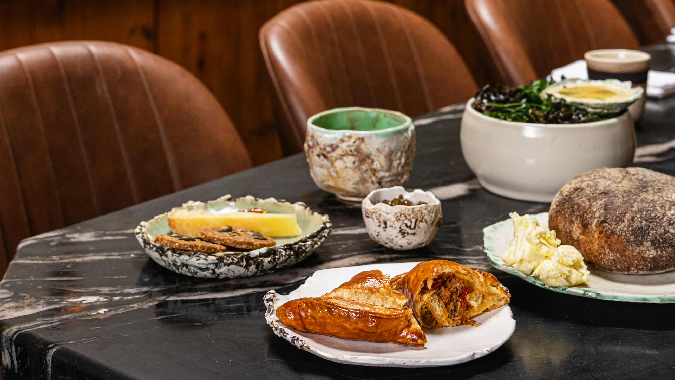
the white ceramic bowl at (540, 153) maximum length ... 0.19 m
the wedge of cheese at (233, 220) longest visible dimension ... 0.13 m
